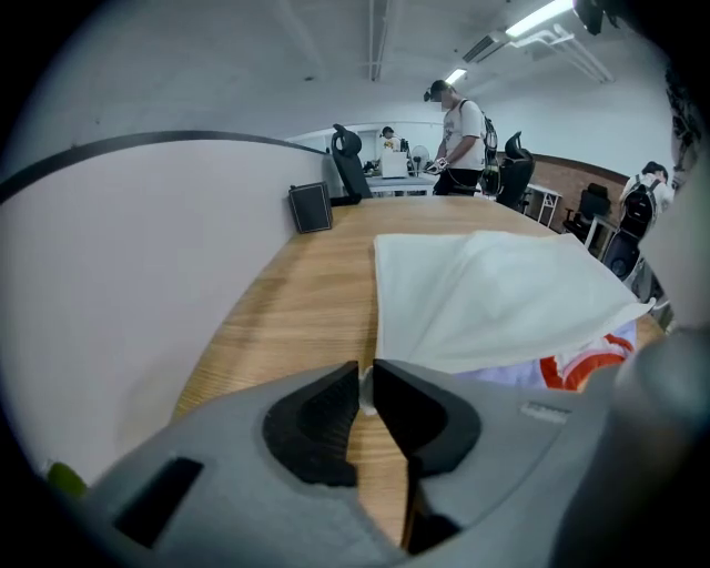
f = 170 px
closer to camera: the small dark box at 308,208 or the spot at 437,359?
the spot at 437,359
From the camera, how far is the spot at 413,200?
65.1 cm
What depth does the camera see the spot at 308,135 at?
404.2 cm
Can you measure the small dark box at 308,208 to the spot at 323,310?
29.9 cm
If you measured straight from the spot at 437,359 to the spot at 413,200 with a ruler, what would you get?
67.9 cm
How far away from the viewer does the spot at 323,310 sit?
19.8 cm
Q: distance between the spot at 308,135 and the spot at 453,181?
506.2 cm
